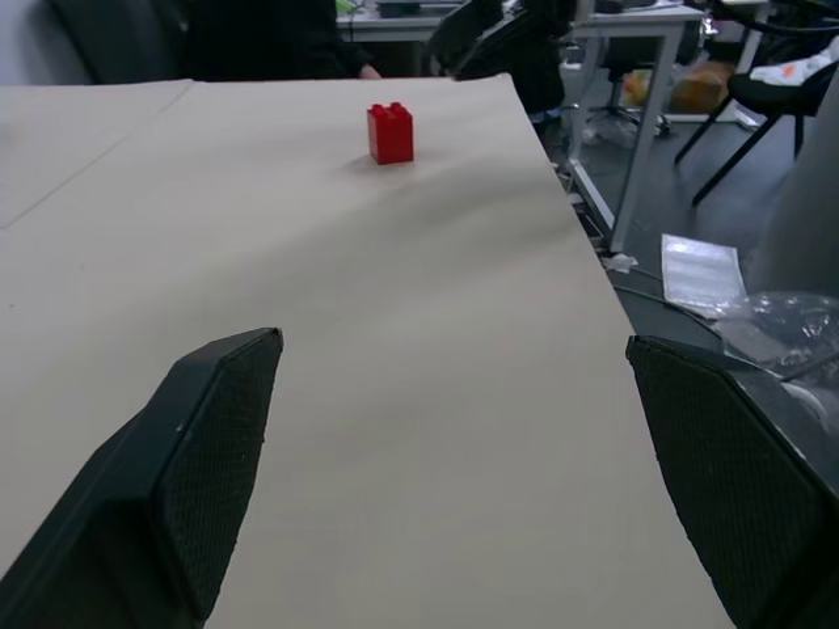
How far should the jaws open to grab the red cube at (388, 125), in cm? No need to be exact.
Answer:
Approximately 4 cm.
